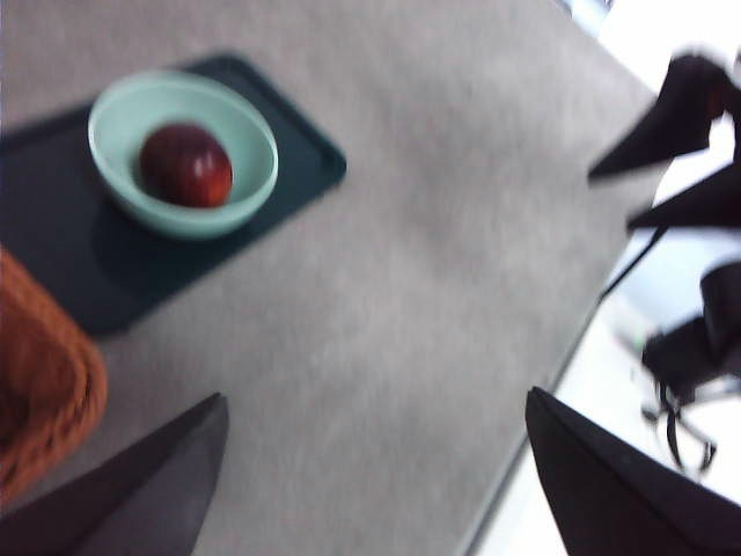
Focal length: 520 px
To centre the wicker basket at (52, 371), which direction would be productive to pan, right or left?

Left.

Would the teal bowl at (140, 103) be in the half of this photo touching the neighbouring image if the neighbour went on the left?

Yes.

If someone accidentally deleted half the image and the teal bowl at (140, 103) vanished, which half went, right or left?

Left.

